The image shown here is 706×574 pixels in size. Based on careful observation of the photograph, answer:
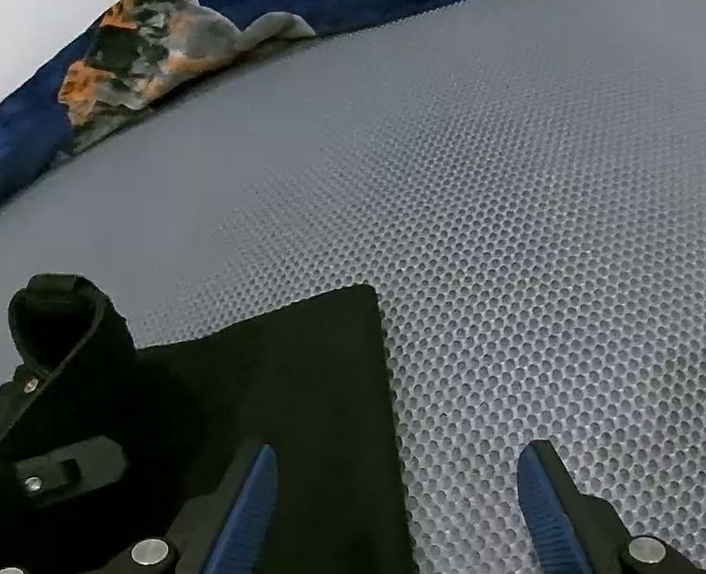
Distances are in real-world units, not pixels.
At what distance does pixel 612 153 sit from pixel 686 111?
0.067 metres

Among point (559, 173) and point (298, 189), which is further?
point (298, 189)

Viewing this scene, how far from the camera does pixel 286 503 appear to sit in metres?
0.202

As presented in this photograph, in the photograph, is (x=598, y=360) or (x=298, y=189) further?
(x=298, y=189)

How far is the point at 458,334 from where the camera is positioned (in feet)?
0.755

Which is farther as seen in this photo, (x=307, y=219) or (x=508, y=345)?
(x=307, y=219)

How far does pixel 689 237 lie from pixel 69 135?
598mm

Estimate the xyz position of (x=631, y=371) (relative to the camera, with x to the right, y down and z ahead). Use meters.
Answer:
(0.114, 0.034, 0.187)

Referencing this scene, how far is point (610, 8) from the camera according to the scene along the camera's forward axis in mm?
337

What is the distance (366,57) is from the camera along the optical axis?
40.2cm

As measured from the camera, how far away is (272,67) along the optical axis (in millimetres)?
455

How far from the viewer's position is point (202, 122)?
445 mm

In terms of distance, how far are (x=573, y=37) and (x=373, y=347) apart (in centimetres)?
28.1

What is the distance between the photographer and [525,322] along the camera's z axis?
0.716 ft

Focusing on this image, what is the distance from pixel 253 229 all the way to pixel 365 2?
0.251m

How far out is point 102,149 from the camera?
515mm

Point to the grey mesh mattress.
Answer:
(648, 251)

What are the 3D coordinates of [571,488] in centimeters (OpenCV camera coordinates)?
(4.2, 3.9, 8.9)
